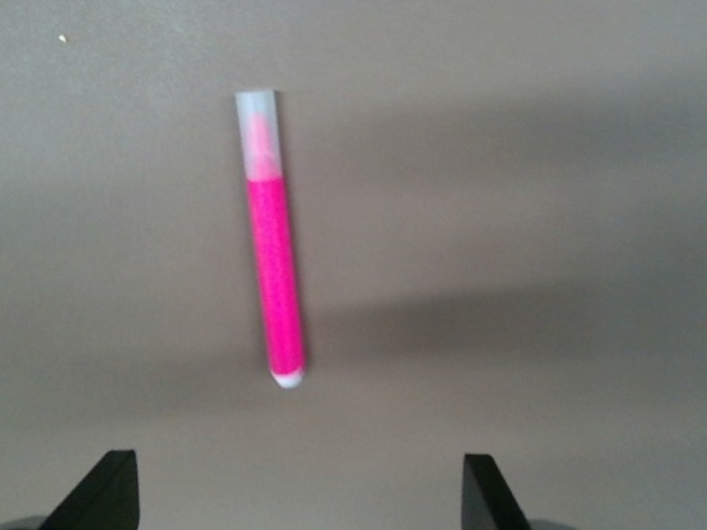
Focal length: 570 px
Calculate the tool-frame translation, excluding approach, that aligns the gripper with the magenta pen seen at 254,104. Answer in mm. Left by 25 millimeters / up by 115 millimeters.
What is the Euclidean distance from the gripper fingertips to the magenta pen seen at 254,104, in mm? 144 millimeters.
